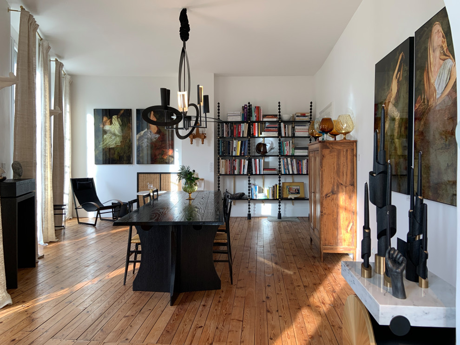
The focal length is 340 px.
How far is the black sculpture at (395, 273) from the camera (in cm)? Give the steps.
Opposite edges: (395, 249), (395, 297)
Actual size: about 21.2 cm
Apparent size = 297 - 249 = 48 px
Distance from the camera = focal length * actual size / apparent size = 340 * 21.2 / 48 = 150.2 cm
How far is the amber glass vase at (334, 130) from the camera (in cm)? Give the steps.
Opposite edges: (336, 120), (331, 136)
Actual size: about 23.4 cm
Apparent size = sqrt((336 - 331)^2 + (136 - 120)^2) = 17 px
Distance from the camera = focal length * actual size / apparent size = 340 * 23.4 / 17 = 468.0 cm
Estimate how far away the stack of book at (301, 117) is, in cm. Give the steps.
Opposite edges: (293, 116), (309, 116)
Actual size: about 33.2 cm
Apparent size = 309 - 293 = 16 px
Distance from the camera = focal length * actual size / apparent size = 340 * 33.2 / 16 = 705.5 cm
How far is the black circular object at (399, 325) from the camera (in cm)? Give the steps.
Opposite edges: (389, 326), (410, 326)
Actual size: about 9.0 cm
Apparent size = 410 - 389 = 21 px
Distance from the camera = focal length * actual size / apparent size = 340 * 9.0 / 21 = 145.7 cm
